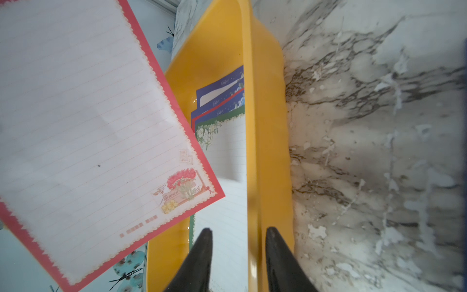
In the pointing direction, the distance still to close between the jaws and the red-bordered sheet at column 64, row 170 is 44 millimetres.
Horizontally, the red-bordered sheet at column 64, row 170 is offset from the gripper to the left.
